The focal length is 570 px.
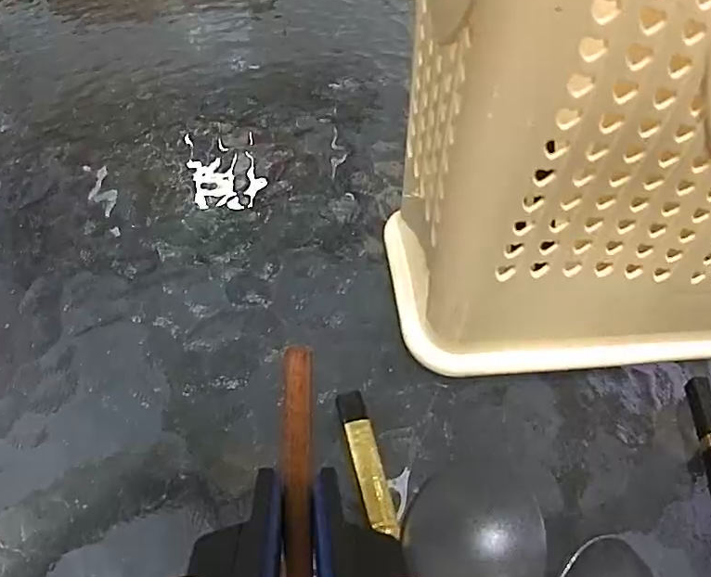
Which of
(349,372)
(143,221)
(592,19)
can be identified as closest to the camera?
(592,19)

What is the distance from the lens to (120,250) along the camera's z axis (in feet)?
0.579

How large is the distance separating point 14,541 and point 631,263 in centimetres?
16.6

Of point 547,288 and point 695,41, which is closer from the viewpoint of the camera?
point 695,41

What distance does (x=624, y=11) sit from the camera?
2.89 inches

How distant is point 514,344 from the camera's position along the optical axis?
0.490ft

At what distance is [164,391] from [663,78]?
0.137 metres

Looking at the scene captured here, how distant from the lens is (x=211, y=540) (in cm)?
9.2

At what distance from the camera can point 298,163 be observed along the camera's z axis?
0.690ft

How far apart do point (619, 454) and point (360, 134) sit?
0.154 m

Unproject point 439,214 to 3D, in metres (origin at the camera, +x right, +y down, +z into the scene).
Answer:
(0.019, -0.017, 0.128)

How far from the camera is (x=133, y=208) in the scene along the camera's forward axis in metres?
0.190

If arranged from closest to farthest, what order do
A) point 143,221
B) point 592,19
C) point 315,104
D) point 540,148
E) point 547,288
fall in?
point 592,19 < point 540,148 < point 547,288 < point 143,221 < point 315,104

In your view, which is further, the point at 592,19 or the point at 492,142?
the point at 492,142

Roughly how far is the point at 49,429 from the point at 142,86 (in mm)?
179

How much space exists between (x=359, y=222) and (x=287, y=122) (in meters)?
0.067

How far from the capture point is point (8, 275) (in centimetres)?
16.7

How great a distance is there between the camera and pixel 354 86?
0.827 ft

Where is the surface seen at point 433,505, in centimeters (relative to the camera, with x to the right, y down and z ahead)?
(1.9, 5.2, 12.9)

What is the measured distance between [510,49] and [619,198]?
0.045m

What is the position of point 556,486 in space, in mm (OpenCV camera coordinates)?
(53, 50, 134)

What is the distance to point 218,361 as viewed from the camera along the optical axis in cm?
15.2

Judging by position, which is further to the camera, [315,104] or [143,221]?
[315,104]
